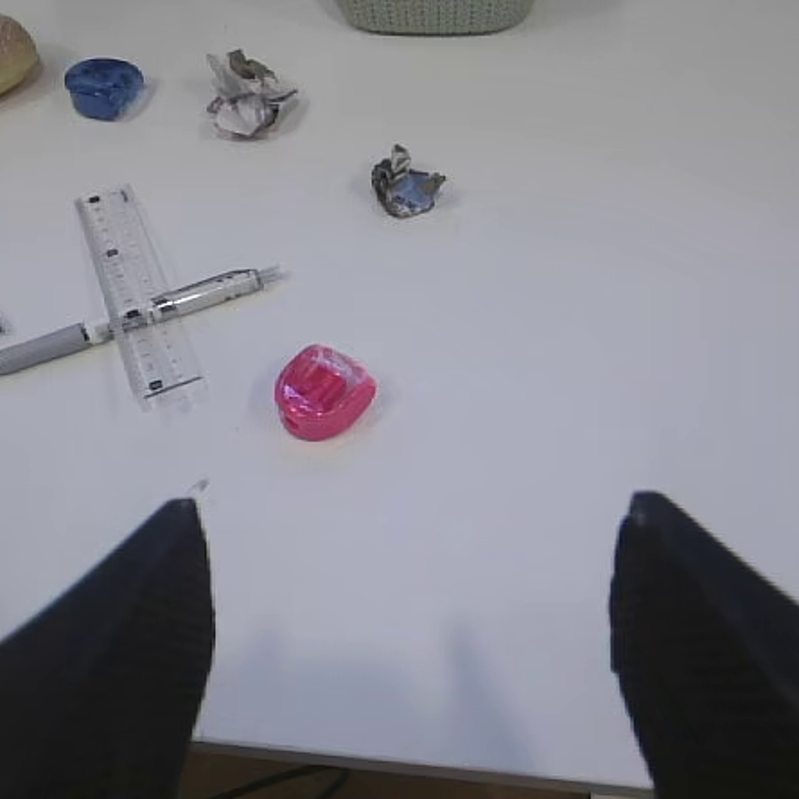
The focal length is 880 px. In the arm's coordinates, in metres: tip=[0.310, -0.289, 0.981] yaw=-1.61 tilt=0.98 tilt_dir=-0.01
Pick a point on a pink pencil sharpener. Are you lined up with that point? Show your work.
Pink pencil sharpener: at (325, 388)
Where the gripper would land, going straight down: (423, 736)
Error right in the image ≈ -0.039 m
Error up in the image ≈ 0.136 m
Image right, in the arm's axes = (cos(yaw), sin(yaw)) = (cos(-1.61), sin(-1.61)) = (-0.039, -0.999)
Image up, in the arm's axes = (-sin(yaw), cos(yaw)) = (0.999, -0.039)
Move = error right × image right + error up × image up = -0.039 × (-0.039, -0.999) + 0.136 × (0.999, -0.039) = (0.137, 0.034) m
Target = tip + move = (0.310, -0.289) + (0.137, 0.034) = (0.447, -0.255) m
Distance to move = √(0.137² + 0.034²) = 0.141 m
Lined up (within 0.02 m)? 0.141 ≥ 0.02, so no
